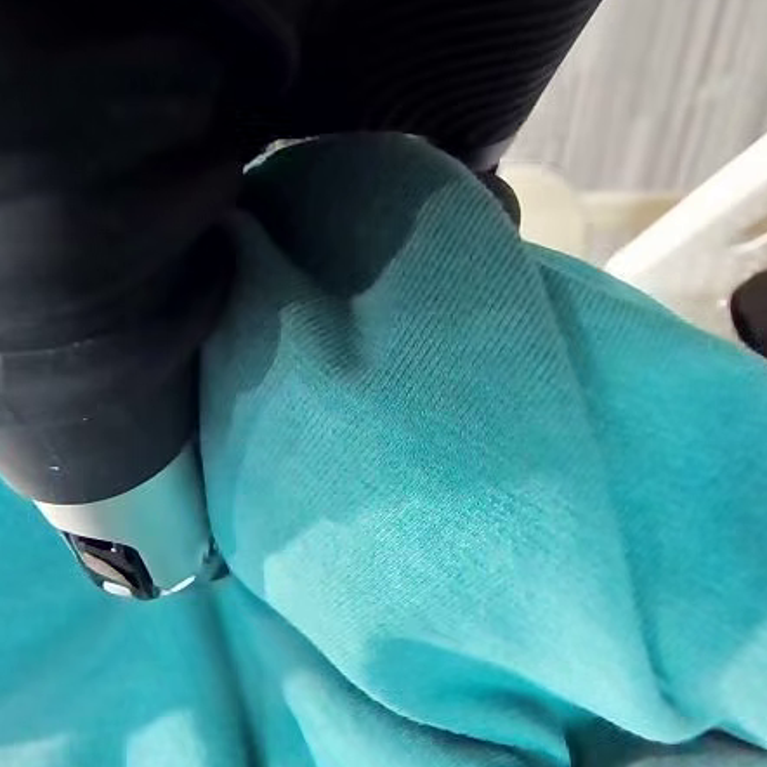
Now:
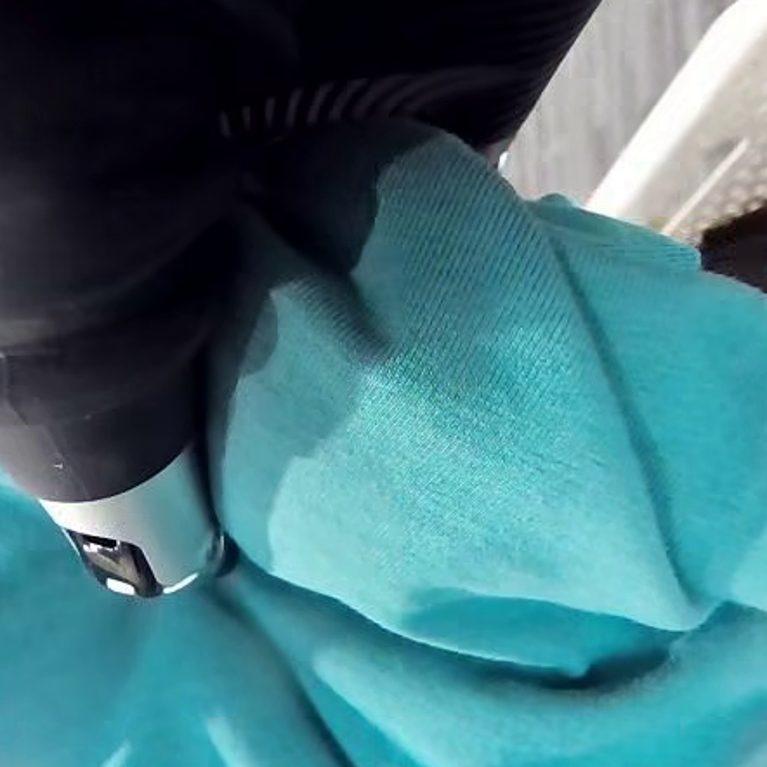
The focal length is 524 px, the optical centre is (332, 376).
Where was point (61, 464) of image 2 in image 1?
on the gripper
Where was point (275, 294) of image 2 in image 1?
moved
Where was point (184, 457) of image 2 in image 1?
on the gripper
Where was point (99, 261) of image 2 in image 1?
on the gripper
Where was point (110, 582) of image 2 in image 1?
on the gripper
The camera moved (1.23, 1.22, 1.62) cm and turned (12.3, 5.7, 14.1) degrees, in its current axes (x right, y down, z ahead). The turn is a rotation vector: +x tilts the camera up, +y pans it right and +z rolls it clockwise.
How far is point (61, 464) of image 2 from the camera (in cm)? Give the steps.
In image 1: it moves with the camera, so can't triangulate
Depth: about 5.9 cm
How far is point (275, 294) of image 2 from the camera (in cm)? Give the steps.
In image 1: it moved, so can't triangulate
Depth: about 6.0 cm
